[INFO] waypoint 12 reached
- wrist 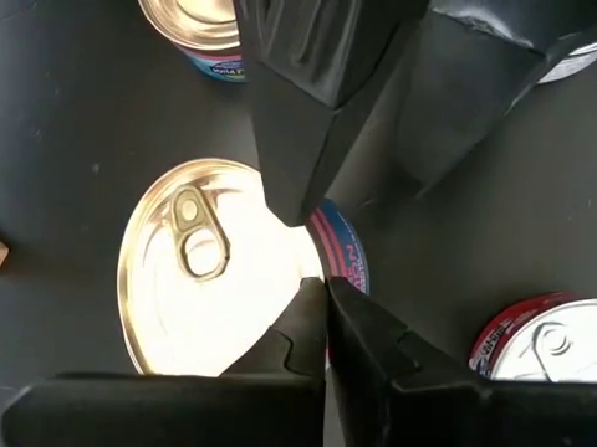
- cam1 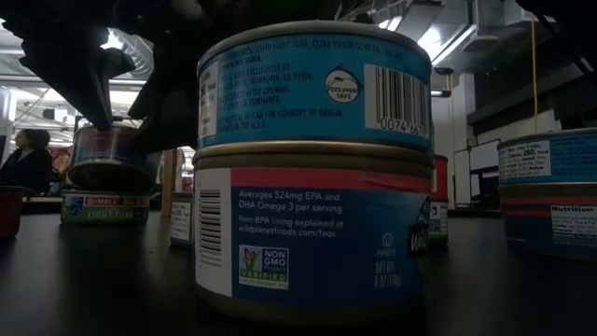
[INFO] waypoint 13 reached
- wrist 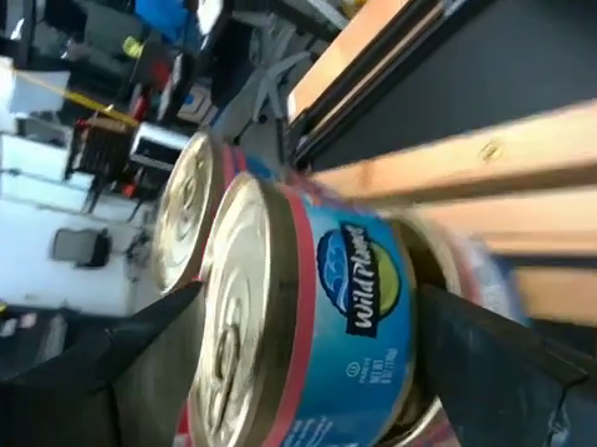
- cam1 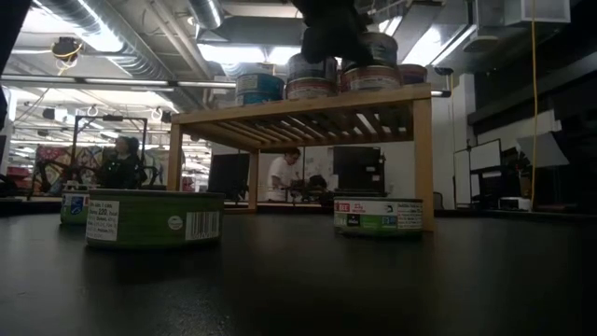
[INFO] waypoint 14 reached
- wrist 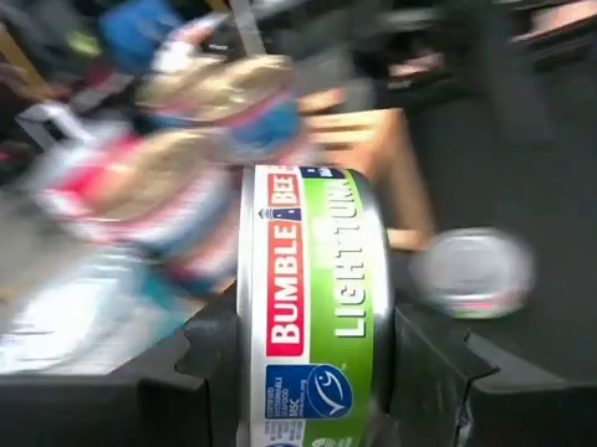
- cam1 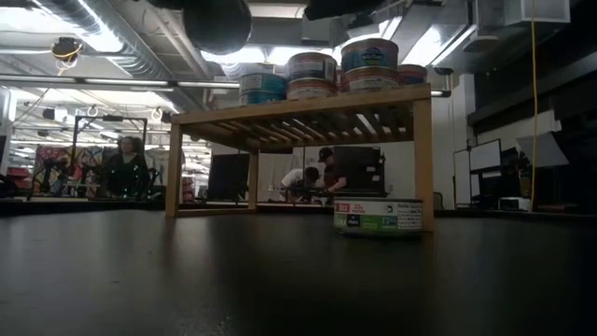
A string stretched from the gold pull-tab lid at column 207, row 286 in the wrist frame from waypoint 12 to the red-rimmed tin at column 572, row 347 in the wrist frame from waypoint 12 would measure 5.7in.
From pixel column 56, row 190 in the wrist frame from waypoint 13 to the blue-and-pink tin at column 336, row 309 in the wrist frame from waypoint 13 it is 166.3in.
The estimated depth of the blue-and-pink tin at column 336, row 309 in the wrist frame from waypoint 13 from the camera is 3.6in.
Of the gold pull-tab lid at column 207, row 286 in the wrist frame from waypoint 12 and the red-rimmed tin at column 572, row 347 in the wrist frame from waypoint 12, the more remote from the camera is the red-rimmed tin.
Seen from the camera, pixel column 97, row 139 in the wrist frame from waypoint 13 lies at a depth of 81.5in.
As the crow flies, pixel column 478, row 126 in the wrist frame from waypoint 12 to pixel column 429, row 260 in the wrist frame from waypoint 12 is 3.8in.
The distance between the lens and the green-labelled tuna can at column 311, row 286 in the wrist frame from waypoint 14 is 3.4in.
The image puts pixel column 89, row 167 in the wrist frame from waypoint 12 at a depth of 8.9in.
